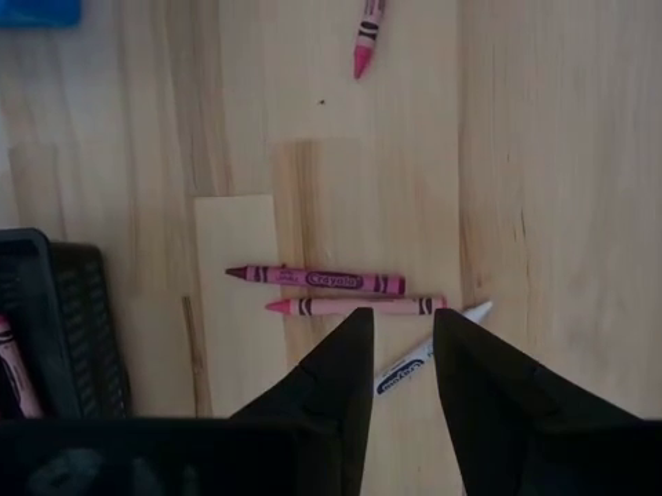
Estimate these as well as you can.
- Depth to the point at (13, 285), please. Give it in m. A rough figure will do.
= 0.25
- Find the depth of the point at (33, 287). Give it in m. A rough figure will do.
= 0.25
- Give me the direct distance from the point at (33, 287) to the point at (13, 285). Give it in m. A rough figure will do.
= 0.01
